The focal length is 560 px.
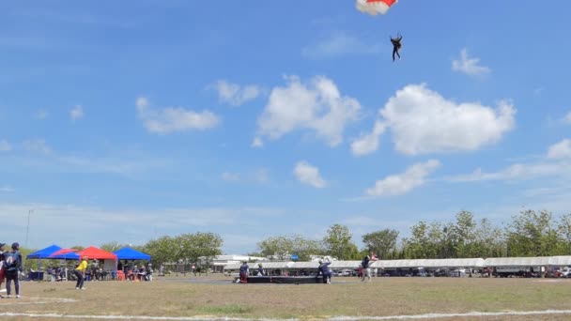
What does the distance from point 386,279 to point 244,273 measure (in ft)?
57.5

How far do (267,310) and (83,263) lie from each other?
1728 centimetres

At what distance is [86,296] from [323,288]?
11.4 m

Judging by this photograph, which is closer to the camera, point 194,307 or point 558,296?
point 194,307

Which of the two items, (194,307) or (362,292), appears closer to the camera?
(194,307)

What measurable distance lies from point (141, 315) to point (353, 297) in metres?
9.25

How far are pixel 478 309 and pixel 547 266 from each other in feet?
170

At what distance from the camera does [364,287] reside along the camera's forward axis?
29.1 m

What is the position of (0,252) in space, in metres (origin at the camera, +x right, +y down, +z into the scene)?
(-10.21, 3.31, 19.92)

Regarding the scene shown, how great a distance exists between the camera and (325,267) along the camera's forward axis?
3631 centimetres

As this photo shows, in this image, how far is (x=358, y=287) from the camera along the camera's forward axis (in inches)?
1154

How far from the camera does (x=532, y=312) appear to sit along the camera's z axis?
13797 millimetres

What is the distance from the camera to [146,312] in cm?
1448

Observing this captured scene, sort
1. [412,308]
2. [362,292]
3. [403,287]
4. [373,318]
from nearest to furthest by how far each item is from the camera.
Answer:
[373,318], [412,308], [362,292], [403,287]

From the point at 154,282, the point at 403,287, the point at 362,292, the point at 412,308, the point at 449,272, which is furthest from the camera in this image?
the point at 449,272

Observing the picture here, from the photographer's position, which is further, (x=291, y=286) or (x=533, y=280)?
(x=533, y=280)

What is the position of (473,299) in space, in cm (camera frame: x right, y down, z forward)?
(619, 459, 1830)

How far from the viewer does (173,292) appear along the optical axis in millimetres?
25000

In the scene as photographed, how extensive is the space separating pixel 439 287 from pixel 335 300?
1160 centimetres

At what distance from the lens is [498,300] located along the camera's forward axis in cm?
1788

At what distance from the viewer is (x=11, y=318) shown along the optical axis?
12648 mm

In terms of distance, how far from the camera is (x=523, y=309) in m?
14.7

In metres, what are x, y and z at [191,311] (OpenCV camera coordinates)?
(-2.49, 3.97, 14.66)
